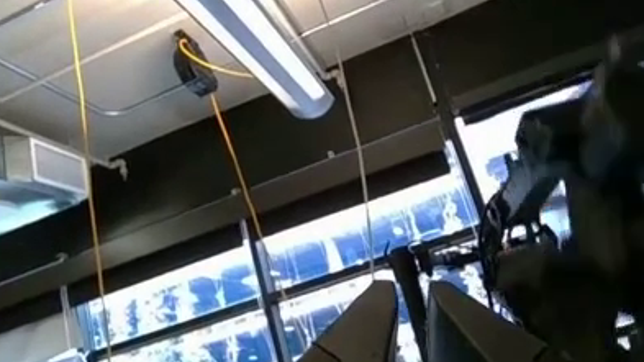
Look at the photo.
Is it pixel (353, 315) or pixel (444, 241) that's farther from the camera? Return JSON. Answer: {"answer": "pixel (444, 241)"}
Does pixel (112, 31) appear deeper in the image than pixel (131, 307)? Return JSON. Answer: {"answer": false}
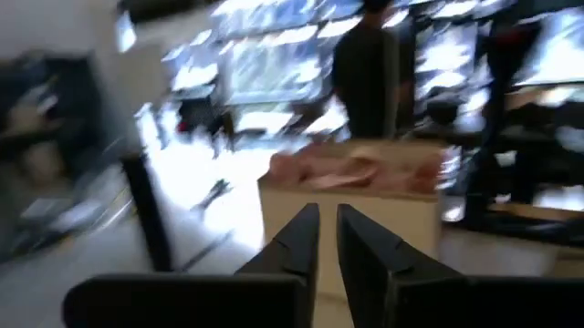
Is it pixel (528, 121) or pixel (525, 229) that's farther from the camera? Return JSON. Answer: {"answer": "pixel (528, 121)"}
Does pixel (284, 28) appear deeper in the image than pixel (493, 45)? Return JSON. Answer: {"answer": true}
